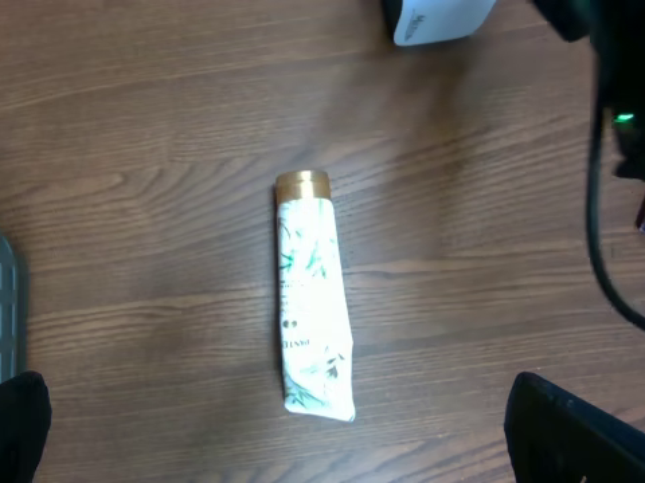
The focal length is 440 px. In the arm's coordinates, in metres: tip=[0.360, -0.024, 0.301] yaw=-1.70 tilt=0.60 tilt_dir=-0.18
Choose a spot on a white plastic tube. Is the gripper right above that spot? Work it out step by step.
White plastic tube: pixel (313, 309)
Where the gripper would land: (256, 328)
Offset right in the picture ≈ 0.046 m
Offset up in the picture ≈ 0.018 m
Picture right, in the arm's axes = (cos(yaw), sin(yaw)) = (cos(-1.70), sin(-1.70)) = (-0.129, -0.992)
Picture up, in the arm's axes = (-sin(yaw), cos(yaw)) = (0.992, -0.129)
Move = offset right × picture right + offset up × picture up = 0.046 × (-0.129, -0.992) + 0.018 × (0.992, -0.129) = (0.012, -0.048) m
Target = tip + move = (0.360, -0.024) + (0.012, -0.048) = (0.372, -0.072) m
Length of the move = √(0.012² + (-0.048)²) = 0.049 m
Lined up (within 0.02 m)? 0.049 ≥ 0.02, so no
